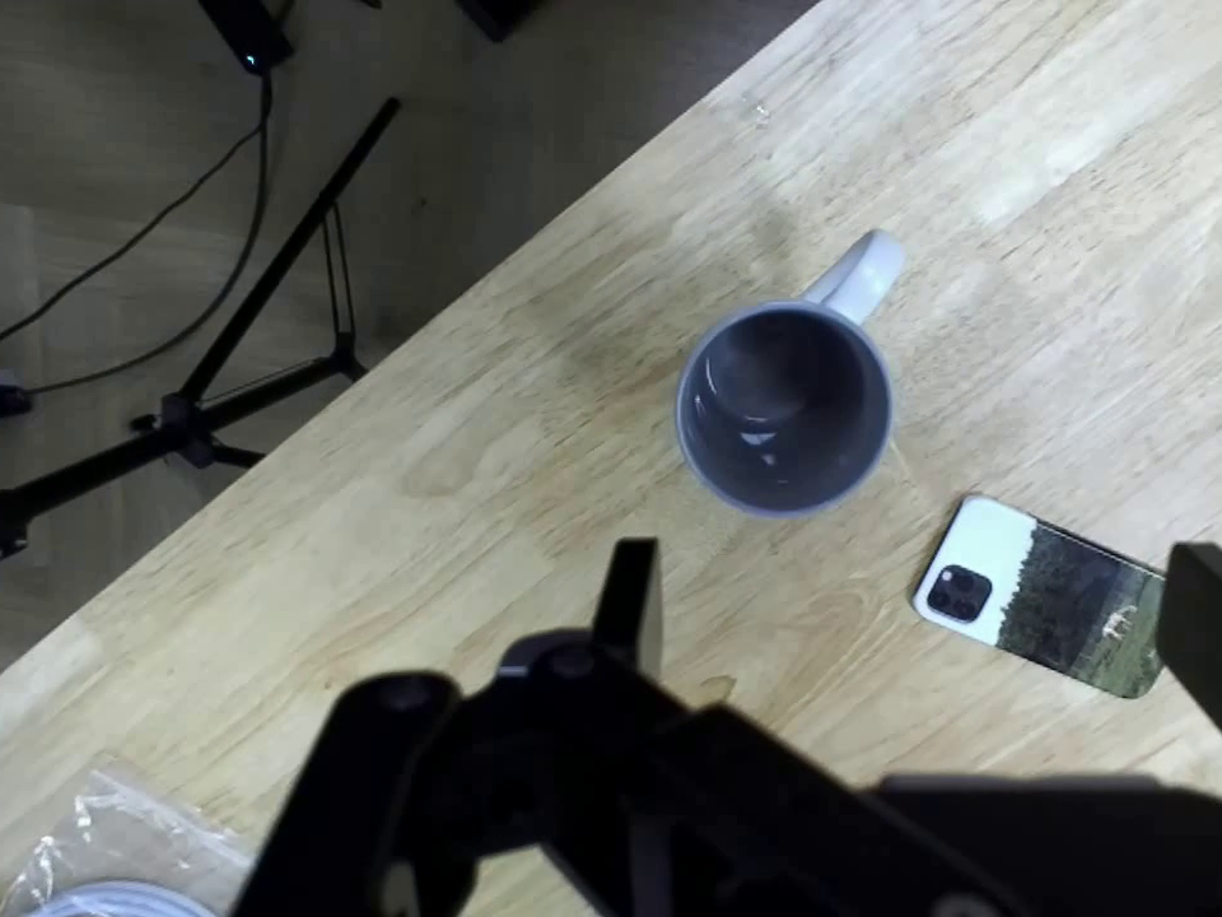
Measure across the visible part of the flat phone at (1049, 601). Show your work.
Physical span ≈ 7.5 cm
Edge pixels: (1025, 659), (1077, 535)
Span in pixels = √((1077 - 1025)² + (659 - 535)²) = 134 px
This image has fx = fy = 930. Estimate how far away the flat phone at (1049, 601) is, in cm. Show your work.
Depth = focal length × physical span / span in pixels = 930 × 7.5 / 134 = 52.1 cm
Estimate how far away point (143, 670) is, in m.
0.51
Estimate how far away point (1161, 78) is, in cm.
45.2
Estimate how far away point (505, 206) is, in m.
1.12
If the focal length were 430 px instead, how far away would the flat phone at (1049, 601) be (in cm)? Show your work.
Depth = focal length × physical span / span in pixels = 430 × 7.5 / 134 = 24.1 cm
